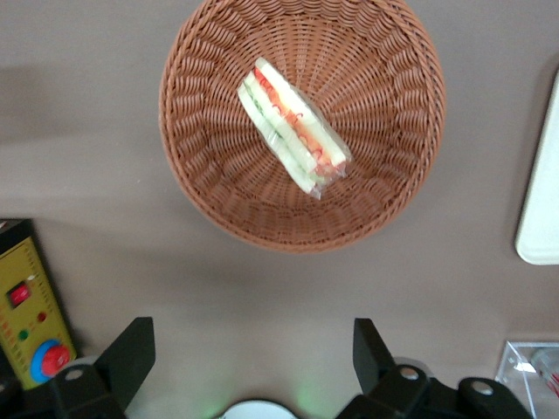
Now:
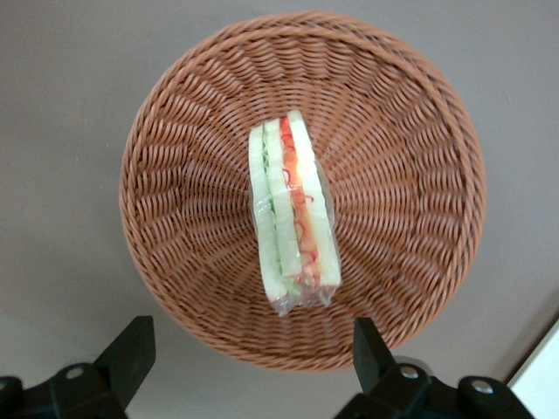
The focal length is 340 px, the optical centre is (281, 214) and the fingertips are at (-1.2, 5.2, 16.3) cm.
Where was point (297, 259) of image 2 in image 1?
[310, 158]
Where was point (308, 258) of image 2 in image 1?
[318, 154]
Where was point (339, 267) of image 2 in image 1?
[340, 148]
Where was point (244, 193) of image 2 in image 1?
[254, 126]
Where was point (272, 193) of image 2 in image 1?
[274, 126]
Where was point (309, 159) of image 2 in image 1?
[286, 88]
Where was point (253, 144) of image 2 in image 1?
[244, 99]
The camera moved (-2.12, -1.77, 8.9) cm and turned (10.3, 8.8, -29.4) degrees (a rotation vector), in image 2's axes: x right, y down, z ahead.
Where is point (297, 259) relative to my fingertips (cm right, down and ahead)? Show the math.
Match in image 1: (310, 158)
Lens distortion: small
Corrected for the turn = (310, 158) rotated by (-10.3, -8.8, 29.4) degrees = (268, 225)
Parallax in y = 225 − 259 = -34 px
Pixels from centre = 225 − 214 = 11 px
Depth = (focal length × move down − pixels from centre × move ahead) ÷ parallax = (340 × (-1.77) − 11 × 8.9) ÷ (-34) = (-601.8 − 97.9) ÷ (-34) = -699.7 ÷ (-34) = 20.6 cm
Right of the camera = (x − centre x) × depth ÷ focal length = (297 − 281) × 20.6 ÷ 340 = 1.0 cm
Down from the camera = (y − centre y) × depth ÷ focal length = (259 − 214) × 20.6 ÷ 340 = 2.7 cm
From the fingertips = (right, down, depth) − fingertips = (1.0, 2.7, 20.6) − (-1.2, 5.2, 16.3) = (2.2, -2.5, 4.3) cm
If I closed now, would that point be between the fingertips? no
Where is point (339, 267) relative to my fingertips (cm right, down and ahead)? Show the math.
Match in image 1: (340, 148)
Lens distortion: small
Corrected for the turn = (340, 148) rotated by (-10.3, -8.8, 29.4) degrees = (298, 231)
Parallax in x = 298 − 339 = -41 px
Pixels from centre = 298 − 281 = 17 px
Depth = (focal length × move right − pixels from centre × move ahead) ÷ parallax = (340 × (-2.12) − 17 × 8.9) ÷ (-41) = (-720.8 − 151.3) ÷ (-41) = -872.1 ÷ (-41) = 21.3 cm
Right of the camera = (x − centre x) × depth ÷ focal length = (339 − 281) × 21.3 ÷ 340 = 3.6 cm
Down from the camera = (y − centre y) × depth ÷ focal length = (267 − 214) × 21.3 ÷ 340 = 3.3 cm
From the fingertips = (right, down, depth) − fingertips = (3.6, 3.3, 21.3) − (-1.2, 5.2, 16.3) = (4.8, -1.9, 5.0) cm
If I closed now, would that point be between the fingertips? no
